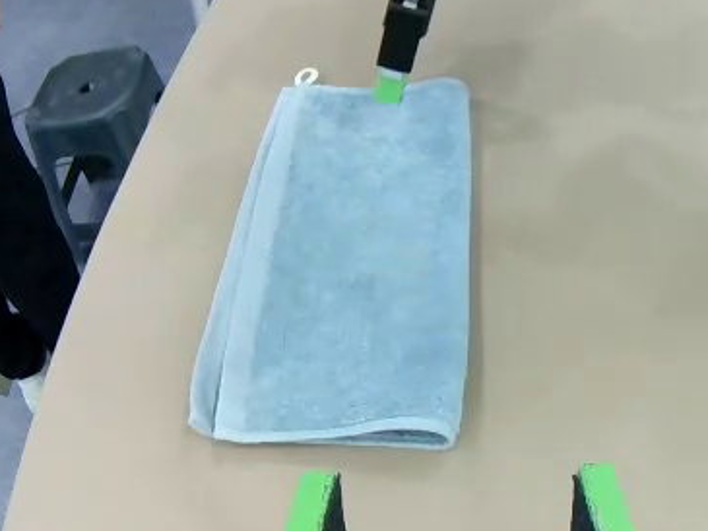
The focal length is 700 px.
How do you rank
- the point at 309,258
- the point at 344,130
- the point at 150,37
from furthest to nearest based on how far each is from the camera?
the point at 150,37
the point at 344,130
the point at 309,258

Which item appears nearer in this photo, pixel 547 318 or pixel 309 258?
pixel 547 318

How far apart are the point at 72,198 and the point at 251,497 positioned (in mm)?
1589

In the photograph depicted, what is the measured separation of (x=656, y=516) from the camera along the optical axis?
1.243ft

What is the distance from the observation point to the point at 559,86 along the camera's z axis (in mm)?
622

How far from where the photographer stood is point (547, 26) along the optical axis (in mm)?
685

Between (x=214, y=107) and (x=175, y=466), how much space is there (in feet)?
1.138

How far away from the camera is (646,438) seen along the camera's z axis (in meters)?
0.411

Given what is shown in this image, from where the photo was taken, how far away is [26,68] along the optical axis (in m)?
2.312

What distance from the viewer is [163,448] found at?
17.30 inches

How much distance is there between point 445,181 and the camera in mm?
557

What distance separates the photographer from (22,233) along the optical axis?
0.995m

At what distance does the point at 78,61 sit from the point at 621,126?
1385 mm

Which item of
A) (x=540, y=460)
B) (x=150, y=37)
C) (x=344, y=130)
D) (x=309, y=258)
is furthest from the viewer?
(x=150, y=37)

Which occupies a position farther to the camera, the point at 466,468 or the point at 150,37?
the point at 150,37

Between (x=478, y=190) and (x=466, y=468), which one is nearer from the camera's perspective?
(x=466, y=468)

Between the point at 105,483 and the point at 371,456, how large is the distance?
0.581 feet

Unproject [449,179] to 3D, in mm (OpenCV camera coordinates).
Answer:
(75, -69, 557)

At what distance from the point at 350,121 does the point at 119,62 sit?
112.1 cm

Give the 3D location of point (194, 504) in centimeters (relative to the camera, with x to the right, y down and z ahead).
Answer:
(-10.2, 14.6, 41.5)

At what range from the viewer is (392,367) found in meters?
0.460

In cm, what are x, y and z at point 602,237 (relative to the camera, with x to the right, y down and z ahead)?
(18.8, -2.3, 51.2)

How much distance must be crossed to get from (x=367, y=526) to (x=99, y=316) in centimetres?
25.7
